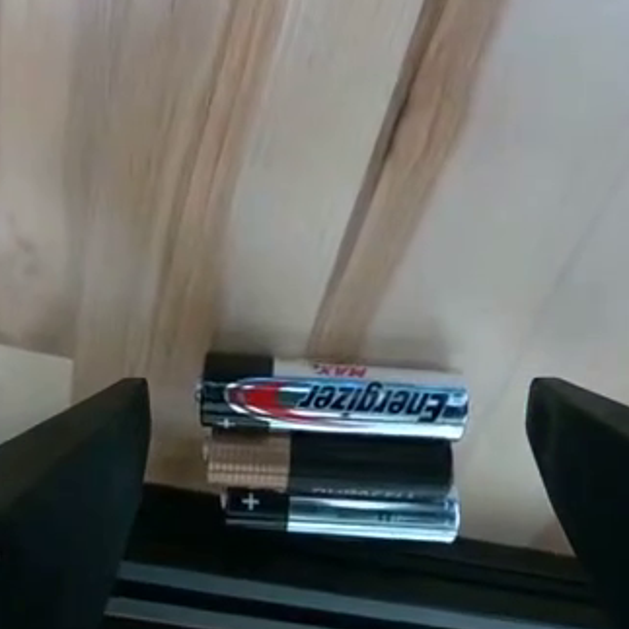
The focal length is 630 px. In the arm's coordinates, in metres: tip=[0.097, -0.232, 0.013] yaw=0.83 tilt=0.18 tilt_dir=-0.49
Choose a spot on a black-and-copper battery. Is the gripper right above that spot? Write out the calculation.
Black-and-copper battery: pixel (306, 464)
Spot straight below the gripper: (339, 408)
Offset right in the picture ≈ -0.005 m
Offset up in the picture ≈ -0.012 m
Picture right, in the arm's axes = (cos(yaw), sin(yaw)) = (cos(0.83), sin(0.83)) = (0.675, 0.738)
Picture up, in the arm's axes = (-sin(yaw), cos(yaw)) = (-0.738, 0.675)
Move = offset right * picture right + offset up * picture up = -0.005 * (0.675, 0.738) + (-0.012) * (-0.738, 0.675) = (0.005, -0.012) m
Goal = tip + move = (0.097, -0.232) + (0.005, -0.012) = (0.102, -0.244) m
Distance to move = sqrt(0.005^2 + (-0.012)^2) = 0.013 m
Lined up (within 0.02 m)? 0.013 < 0.02, so yes
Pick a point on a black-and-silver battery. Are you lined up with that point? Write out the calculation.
Black-and-silver battery: pixel (263, 392)
Spot straight below the gripper: (339, 408)
Offset right in the picture ≈ -0.013 m
Offset up in the picture ≈ 0.004 m
Picture right, in the arm's axes = (cos(yaw), sin(yaw)) = (cos(0.83), sin(0.83)) = (0.675, 0.738)
Picture up, in the arm's axes = (-sin(yaw), cos(yaw)) = (-0.738, 0.675)
Move = offset right * picture right + offset up * picture up = -0.013 * (0.675, 0.738) + 0.004 * (-0.738, 0.675) = (-0.012, -0.007) m
Goal = tip + move = (0.097, -0.232) + (-0.012, -0.007) = (0.085, -0.239) m
Distance to move = sqrt((-0.012)^2 + (-0.007)^2) = 0.014 m
Lined up (within 0.02 m)? 0.014 < 0.02, so yes
